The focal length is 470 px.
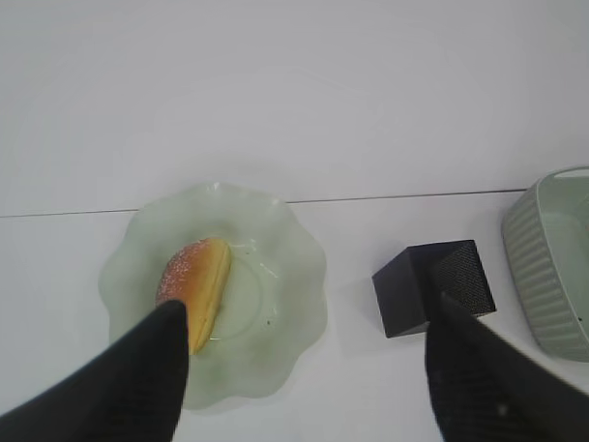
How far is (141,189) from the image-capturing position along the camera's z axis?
0.55 m

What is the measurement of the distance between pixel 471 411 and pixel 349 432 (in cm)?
43.4

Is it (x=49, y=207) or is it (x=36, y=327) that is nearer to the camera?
(x=36, y=327)

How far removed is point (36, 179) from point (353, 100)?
0.40 m

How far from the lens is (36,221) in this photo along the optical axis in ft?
1.69

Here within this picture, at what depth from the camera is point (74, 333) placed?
48.1cm

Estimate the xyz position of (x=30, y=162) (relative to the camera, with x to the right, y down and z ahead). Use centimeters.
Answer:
(-29.5, -6.6, 53.7)

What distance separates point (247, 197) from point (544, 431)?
0.46 meters

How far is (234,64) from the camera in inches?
24.98

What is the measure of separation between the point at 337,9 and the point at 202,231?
16.06 inches

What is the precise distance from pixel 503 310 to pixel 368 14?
46.2cm

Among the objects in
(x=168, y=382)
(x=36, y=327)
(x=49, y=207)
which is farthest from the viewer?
(x=49, y=207)

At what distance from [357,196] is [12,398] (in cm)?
41.7

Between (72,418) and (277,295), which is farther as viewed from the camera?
(277,295)

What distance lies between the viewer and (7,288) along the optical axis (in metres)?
0.48

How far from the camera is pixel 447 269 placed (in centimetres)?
51.7

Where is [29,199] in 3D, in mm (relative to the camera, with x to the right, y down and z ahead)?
(-287, -23, 522)

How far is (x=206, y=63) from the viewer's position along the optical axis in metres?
0.63

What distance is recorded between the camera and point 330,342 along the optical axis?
20.48 inches

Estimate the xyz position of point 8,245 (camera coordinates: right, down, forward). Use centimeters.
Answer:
(-29.6, 2.5, 50.1)

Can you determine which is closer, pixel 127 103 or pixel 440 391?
pixel 440 391

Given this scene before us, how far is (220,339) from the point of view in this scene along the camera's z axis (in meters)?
0.50

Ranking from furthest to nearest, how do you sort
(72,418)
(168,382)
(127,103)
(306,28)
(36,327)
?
(306,28)
(127,103)
(36,327)
(168,382)
(72,418)
